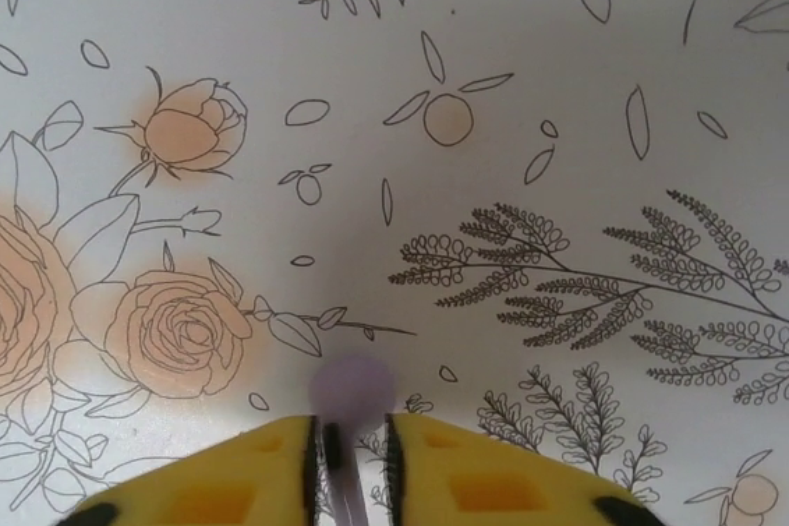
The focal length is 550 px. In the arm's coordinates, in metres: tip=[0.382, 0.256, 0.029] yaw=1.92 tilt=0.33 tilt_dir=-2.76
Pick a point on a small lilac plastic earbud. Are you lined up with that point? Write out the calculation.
Small lilac plastic earbud: pixel (353, 387)
Spot straight below the gripper: (353, 404)
Error right in the image ≈ 0.000 m
Error up in the image ≈ 0.004 m
Image right, in the arm's axes = (cos(yaw), sin(yaw)) = (cos(1.92), sin(1.92)) = (-0.342, 0.940)
Image up, in the arm's axes = (-sin(yaw), cos(yaw)) = (-0.940, -0.342)
Move = error right × image right + error up × image up = 0.000 × (-0.342, 0.940) + 0.004 × (-0.940, -0.342) = (-0.004, -0.001) m
Goal = tip + move = (0.382, 0.256) + (-0.004, -0.001) = (0.378, 0.255) m
Length of the move = √((-0.004)² + (-0.001)²) = 0.004 m
Lined up (within 0.02 m)? 0.004 < 0.02, so yes
